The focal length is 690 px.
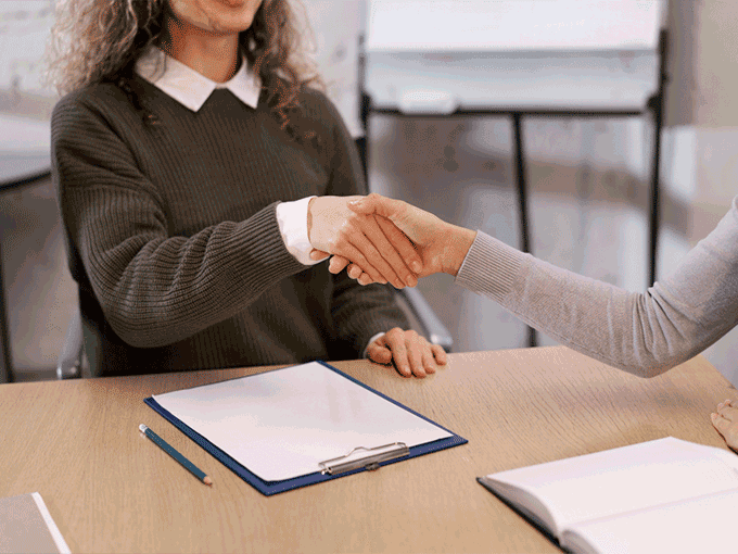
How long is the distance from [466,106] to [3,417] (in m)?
1.52

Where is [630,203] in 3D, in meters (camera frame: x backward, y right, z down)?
(-2.41, 0.91, -0.25)

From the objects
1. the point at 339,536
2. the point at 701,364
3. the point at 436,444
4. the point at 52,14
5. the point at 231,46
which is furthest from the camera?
the point at 52,14

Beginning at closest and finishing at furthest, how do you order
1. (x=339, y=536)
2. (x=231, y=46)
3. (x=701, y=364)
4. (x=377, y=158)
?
1. (x=339, y=536)
2. (x=701, y=364)
3. (x=231, y=46)
4. (x=377, y=158)

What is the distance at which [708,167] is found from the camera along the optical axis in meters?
1.98

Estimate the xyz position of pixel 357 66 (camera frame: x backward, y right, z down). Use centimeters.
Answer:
(-219, -4, -66)

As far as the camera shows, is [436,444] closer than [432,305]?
Yes

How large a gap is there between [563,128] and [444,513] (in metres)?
1.97

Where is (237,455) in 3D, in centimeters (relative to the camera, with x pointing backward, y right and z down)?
(-69, -13, 18)

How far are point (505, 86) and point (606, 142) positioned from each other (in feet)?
1.84

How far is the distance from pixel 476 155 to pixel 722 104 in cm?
75

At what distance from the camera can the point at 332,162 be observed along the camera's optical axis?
1384 millimetres

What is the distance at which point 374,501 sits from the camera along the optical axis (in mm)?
625

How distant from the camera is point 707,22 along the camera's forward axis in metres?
1.96

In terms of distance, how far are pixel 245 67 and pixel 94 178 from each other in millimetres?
416

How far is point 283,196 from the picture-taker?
1254mm

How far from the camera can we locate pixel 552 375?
0.95 meters

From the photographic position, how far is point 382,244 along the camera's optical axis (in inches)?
38.9

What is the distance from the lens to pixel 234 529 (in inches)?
22.8

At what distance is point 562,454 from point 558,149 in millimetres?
1807

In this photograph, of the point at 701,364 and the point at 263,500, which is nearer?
the point at 263,500

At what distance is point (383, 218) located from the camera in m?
0.99

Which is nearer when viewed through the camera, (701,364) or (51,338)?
(701,364)
